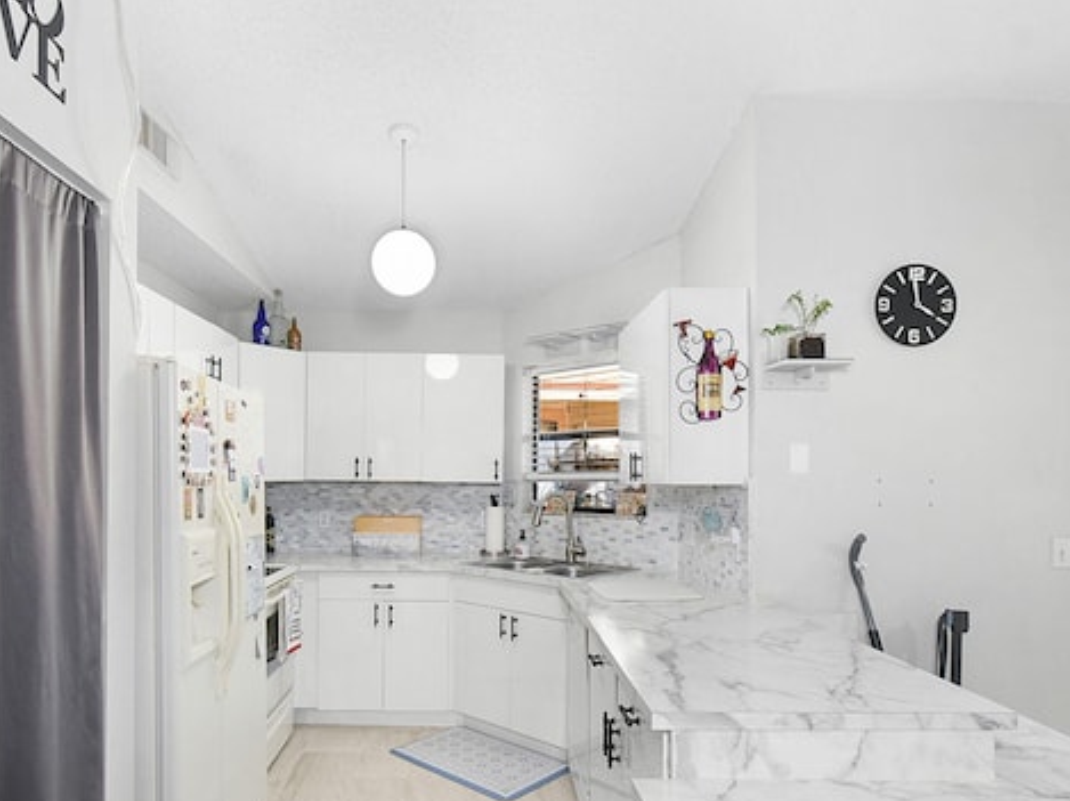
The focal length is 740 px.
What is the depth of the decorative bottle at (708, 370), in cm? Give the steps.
Edge pixels: (709, 329), (708, 421)
True size ≈ 34.6 cm
Size in pixels = √((709 - 708)² + (421 - 329)²) = 92 px
Distance = focal length · true size / size in pixels = 740 · 34.6 / 92 = 278.3 cm
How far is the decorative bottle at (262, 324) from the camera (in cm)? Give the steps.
Edge pixels: (260, 298), (260, 344)
True size ≈ 27.2 cm
Size in pixels = 344 - 298 = 46 px
Distance = focal length · true size / size in pixels = 740 · 27.2 / 46 = 437.6 cm
